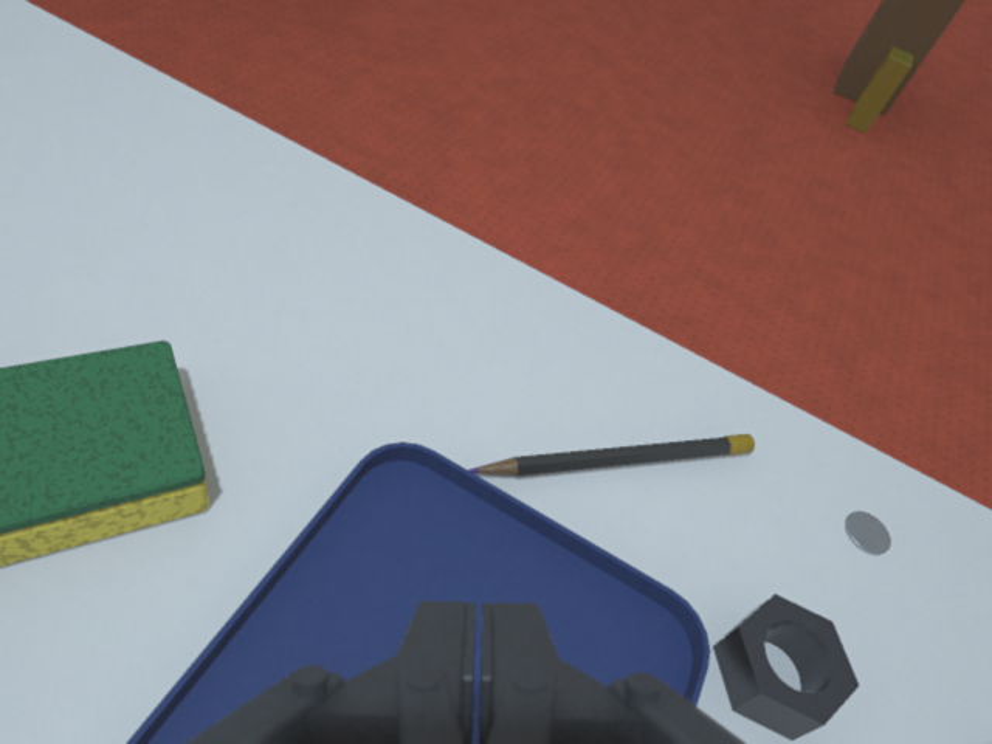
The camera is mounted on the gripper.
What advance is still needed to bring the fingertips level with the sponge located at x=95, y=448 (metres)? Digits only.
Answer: 0.113
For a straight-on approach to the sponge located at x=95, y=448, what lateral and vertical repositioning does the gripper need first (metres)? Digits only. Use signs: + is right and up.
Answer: (-0.125, +0.002)
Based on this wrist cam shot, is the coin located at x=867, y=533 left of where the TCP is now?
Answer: no
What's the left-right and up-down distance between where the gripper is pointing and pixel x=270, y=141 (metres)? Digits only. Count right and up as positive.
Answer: (-0.117, +0.117)
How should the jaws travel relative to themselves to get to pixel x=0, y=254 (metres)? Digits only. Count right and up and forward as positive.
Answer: (-0.204, +0.060, +0.200)
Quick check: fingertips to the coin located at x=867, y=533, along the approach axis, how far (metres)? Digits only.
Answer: 0.181
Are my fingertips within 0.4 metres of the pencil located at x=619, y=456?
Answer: yes
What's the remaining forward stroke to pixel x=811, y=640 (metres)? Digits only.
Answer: 0.122
